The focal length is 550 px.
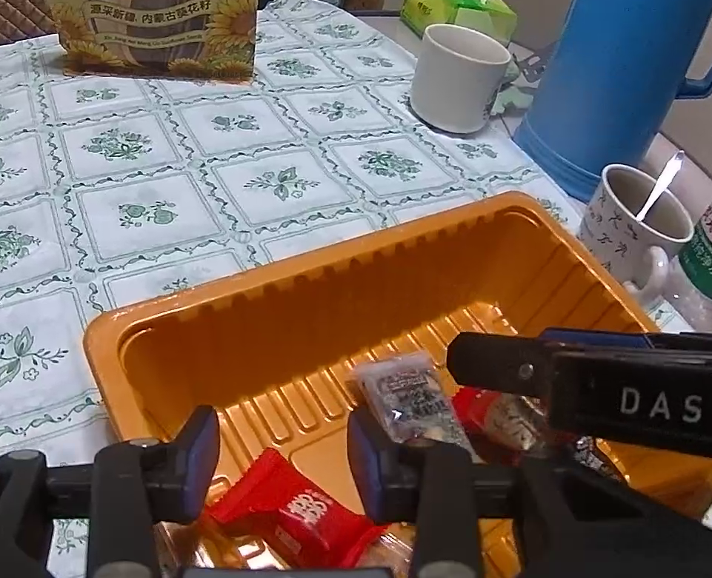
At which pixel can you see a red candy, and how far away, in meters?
(301, 512), 0.206 meters

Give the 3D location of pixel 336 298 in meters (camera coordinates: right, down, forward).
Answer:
(-0.009, 0.005, 0.270)

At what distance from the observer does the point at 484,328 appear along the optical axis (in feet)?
1.11

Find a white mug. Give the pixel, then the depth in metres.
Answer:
[456,75], 0.452 metres

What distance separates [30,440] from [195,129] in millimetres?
283

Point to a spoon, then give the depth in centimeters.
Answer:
[659, 187], 39.9 centimeters

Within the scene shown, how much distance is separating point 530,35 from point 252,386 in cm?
123.4

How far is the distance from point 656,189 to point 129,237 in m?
0.40

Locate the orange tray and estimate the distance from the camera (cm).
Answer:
[301, 268], 24.8 cm

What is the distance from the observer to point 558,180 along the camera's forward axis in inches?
18.85

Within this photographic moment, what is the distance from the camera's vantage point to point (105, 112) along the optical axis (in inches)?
16.06

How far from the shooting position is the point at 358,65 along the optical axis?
55.7 cm

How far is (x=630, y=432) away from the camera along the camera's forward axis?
4.64 inches

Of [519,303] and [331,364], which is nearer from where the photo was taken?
[331,364]

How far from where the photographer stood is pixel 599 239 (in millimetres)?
385

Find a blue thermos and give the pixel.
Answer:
[649,1]

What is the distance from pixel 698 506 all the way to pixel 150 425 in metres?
0.25

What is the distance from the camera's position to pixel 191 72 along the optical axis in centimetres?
46.8

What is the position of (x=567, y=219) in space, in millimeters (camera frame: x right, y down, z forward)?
(182, -58, 445)

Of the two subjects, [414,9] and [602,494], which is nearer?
[602,494]

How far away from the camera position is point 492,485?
9.4cm

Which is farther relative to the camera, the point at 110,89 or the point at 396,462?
the point at 110,89
